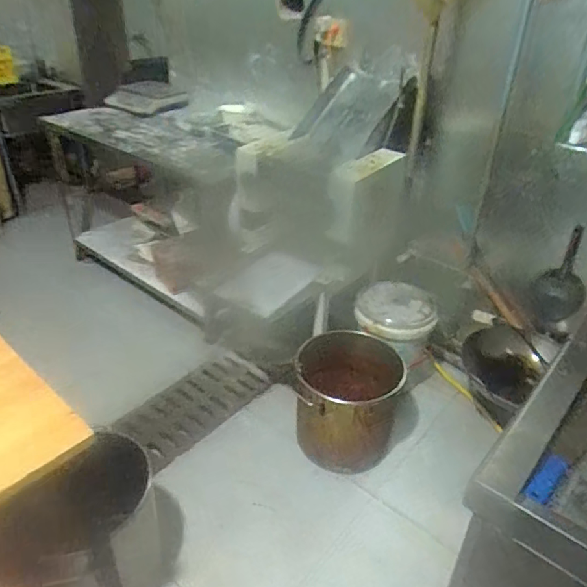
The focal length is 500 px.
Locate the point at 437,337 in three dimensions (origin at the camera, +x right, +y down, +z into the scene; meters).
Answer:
(0.600, 0.182, 2.075)

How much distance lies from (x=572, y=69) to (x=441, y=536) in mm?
1520

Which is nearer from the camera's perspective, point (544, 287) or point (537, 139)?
point (537, 139)

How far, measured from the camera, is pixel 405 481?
5.295 ft

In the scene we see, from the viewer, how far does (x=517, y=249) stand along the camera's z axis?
1930mm

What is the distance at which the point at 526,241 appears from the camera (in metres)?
1.90

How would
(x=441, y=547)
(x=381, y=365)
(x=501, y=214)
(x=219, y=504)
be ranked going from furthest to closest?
(x=501, y=214) > (x=381, y=365) > (x=219, y=504) > (x=441, y=547)

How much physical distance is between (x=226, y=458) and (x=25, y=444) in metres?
0.92

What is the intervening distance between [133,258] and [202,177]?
1.615 ft

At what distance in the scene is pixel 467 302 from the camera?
2021mm

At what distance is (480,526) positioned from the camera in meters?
0.83

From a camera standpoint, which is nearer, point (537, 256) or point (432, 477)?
point (432, 477)

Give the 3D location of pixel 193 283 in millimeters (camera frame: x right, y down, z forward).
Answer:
(-440, -44, 2189)

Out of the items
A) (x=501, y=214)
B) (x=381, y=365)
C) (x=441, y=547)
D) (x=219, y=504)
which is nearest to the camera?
(x=441, y=547)

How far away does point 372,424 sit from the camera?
1566 millimetres

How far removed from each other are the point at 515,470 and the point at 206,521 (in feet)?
3.40

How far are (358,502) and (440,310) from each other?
0.86 meters

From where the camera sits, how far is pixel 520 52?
1612 millimetres

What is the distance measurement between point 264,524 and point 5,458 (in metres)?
0.89

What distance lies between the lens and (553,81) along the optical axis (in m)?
1.66

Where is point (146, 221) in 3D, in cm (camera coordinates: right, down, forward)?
(-71.0, -35.0, 241.1)

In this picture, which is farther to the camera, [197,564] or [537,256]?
[537,256]

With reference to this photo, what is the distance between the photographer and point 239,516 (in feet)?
5.02
